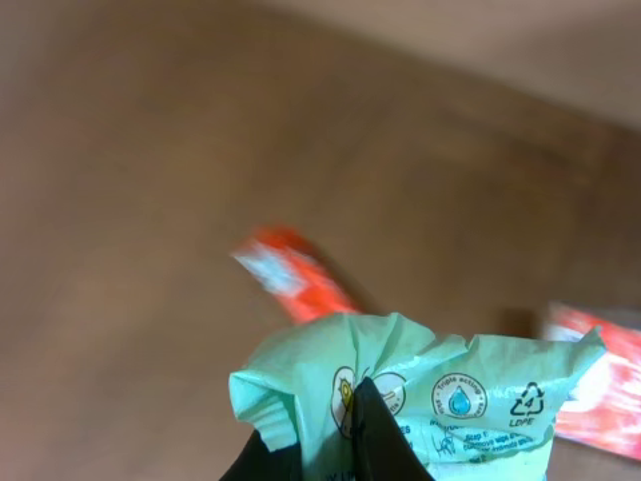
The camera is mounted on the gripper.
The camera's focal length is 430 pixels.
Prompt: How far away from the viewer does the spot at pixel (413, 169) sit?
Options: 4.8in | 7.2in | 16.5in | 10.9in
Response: 10.9in

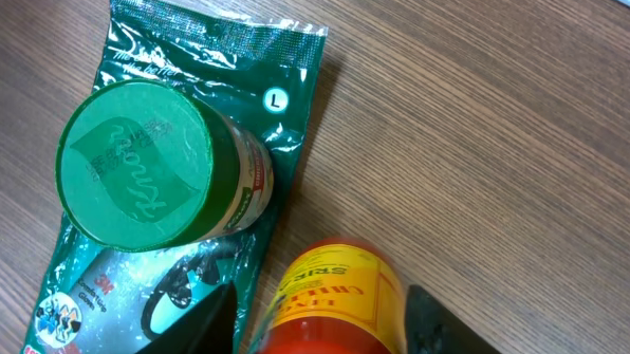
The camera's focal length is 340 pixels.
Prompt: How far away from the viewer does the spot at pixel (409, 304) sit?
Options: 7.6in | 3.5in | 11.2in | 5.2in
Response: 3.5in

